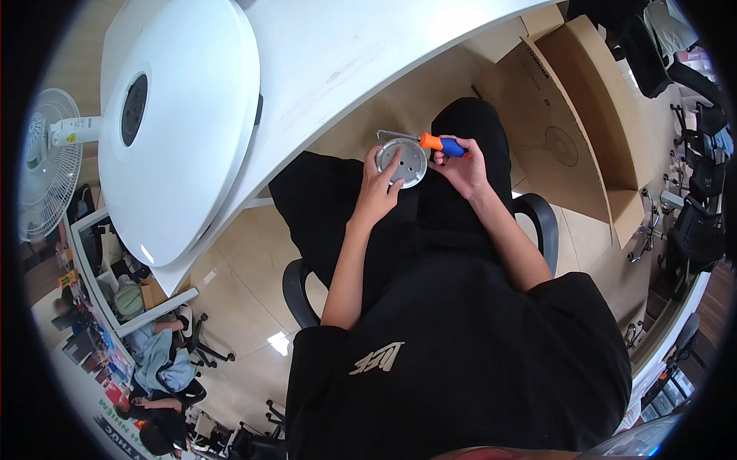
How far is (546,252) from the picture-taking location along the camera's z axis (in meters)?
0.406

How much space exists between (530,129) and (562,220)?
0.562 metres

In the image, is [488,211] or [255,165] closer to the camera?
[255,165]

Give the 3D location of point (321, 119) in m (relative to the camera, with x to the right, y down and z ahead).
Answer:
(-0.054, -0.087, 0.202)

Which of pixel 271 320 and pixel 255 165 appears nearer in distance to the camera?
pixel 255 165

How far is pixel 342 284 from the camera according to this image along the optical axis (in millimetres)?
427

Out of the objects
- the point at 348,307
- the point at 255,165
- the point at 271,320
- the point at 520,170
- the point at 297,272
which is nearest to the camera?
the point at 255,165

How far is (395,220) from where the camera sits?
566 mm

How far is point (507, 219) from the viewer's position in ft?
1.316

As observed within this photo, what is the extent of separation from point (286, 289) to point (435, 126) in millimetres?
520

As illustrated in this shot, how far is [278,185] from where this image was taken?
52.7 cm

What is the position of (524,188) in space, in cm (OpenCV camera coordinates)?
(63.8, -10.9, 90.5)

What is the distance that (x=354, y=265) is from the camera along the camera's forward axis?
1.434 feet

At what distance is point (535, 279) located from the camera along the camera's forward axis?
0.347 m

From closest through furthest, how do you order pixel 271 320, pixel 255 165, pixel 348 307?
pixel 255 165, pixel 348 307, pixel 271 320

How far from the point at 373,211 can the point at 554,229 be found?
15.26 inches

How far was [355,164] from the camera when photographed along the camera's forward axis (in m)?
0.599

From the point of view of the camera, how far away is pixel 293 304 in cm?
45.8

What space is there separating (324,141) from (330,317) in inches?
27.73

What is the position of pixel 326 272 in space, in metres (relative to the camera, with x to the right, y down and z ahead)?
(-0.129, 0.142, 0.550)

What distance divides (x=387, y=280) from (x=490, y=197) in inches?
9.90

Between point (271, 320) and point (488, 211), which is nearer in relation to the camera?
point (488, 211)

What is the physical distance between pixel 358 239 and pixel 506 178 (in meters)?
0.359
